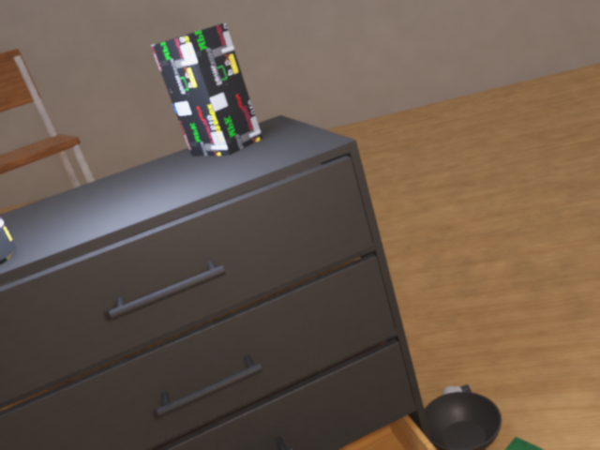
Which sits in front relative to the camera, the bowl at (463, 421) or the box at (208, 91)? Comparing how far the bowl at (463, 421) and the box at (208, 91) are from the camera, the nearer is the box.
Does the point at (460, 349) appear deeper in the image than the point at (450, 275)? no
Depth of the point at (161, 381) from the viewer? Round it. Along the camera's viewing axis, the point at (161, 381) is 63cm out.
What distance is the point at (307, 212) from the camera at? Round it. Measured from the camera, the point at (307, 212) is 63cm away.
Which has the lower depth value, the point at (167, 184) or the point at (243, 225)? Comparing how far the point at (167, 184) and the point at (243, 225) are from the camera, the nearer is the point at (243, 225).
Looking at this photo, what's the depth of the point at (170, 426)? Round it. The point at (170, 426) lies at roughly 65cm from the camera.
